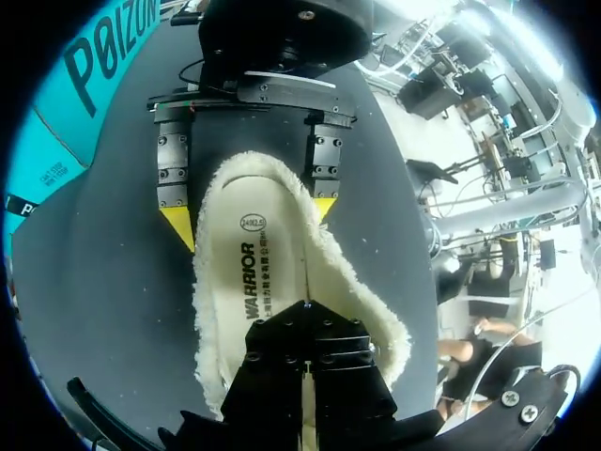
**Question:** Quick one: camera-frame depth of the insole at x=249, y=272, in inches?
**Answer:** About 4.9 inches.

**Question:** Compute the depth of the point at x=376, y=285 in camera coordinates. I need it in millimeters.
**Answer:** About 188 millimeters.

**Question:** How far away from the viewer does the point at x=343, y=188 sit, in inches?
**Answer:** About 7.6 inches.

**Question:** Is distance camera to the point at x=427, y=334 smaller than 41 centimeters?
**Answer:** Yes.

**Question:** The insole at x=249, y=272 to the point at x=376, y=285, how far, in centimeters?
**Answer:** About 12.8 centimeters.

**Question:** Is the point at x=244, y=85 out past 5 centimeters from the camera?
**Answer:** Yes.

